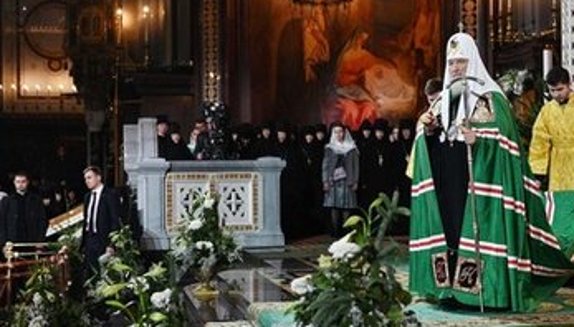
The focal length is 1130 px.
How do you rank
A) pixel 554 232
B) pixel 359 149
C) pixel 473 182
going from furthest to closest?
pixel 359 149
pixel 554 232
pixel 473 182

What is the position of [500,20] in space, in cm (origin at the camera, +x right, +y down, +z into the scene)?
(369, -248, 1947)

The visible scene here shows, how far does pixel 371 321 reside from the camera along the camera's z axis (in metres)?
4.16

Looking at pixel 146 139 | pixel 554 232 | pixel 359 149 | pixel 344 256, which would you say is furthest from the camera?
pixel 359 149

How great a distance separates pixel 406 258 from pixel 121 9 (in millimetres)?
13218

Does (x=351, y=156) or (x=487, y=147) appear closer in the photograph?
(x=487, y=147)

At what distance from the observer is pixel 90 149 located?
81.0ft

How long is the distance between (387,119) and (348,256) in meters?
18.1

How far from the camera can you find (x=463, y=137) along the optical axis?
8076mm

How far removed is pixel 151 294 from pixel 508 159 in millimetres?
4088

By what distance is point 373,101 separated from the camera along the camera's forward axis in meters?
22.7

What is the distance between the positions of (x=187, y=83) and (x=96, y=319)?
41.2 ft

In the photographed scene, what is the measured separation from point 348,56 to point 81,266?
477 inches

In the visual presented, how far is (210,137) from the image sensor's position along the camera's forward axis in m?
16.8

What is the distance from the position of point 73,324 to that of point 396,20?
15648 millimetres

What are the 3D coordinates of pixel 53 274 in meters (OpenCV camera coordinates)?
(-1.95, 0.94, 9.75)

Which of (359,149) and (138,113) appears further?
(138,113)

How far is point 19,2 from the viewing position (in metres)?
26.7

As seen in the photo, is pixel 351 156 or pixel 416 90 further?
pixel 416 90

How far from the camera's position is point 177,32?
74.3 feet

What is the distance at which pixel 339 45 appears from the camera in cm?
2302

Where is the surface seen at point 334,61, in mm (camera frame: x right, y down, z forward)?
(973, -2056, 22992)

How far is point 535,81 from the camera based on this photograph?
40.8ft
